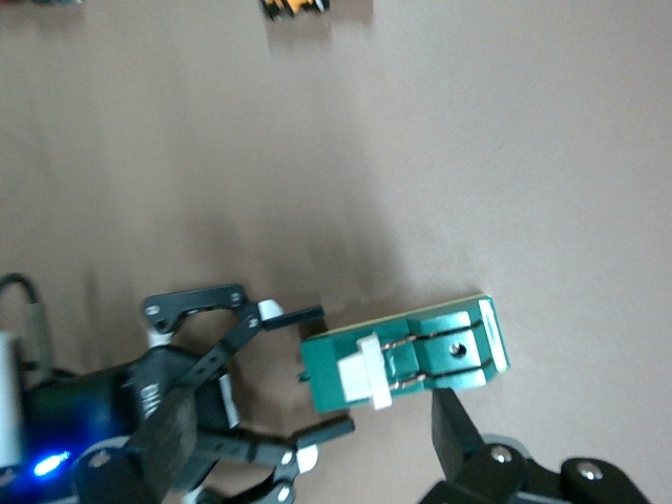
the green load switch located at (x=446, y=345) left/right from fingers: Right 6.9 centimeters
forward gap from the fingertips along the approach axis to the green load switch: 5.4 centimeters
